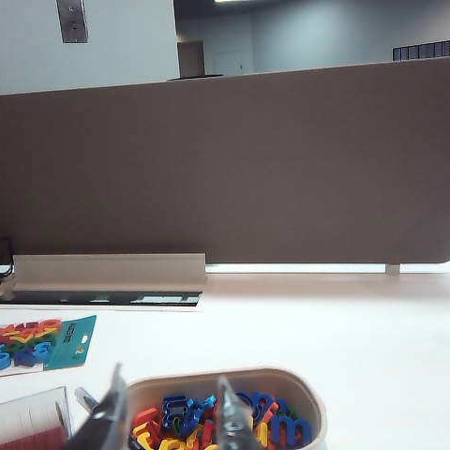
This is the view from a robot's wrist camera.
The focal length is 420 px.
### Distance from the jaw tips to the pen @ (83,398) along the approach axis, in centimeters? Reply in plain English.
The gripper's remaining advance to be level with the pen @ (83,398) is 18.1 centimeters.

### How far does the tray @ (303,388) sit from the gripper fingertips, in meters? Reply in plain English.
The tray @ (303,388) is located 0.330 meters from the end effector's fingertips.

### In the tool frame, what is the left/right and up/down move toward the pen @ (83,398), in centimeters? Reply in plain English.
The alignment correction needed for the pen @ (83,398) in the gripper's frame is 10.8 centimeters to the left and 25.3 centimeters down.

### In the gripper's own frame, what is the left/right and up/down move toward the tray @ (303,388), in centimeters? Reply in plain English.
To line the gripper up with the tray @ (303,388) in its own frame, it should move 9.0 centimeters to the right and 25.1 centimeters down.

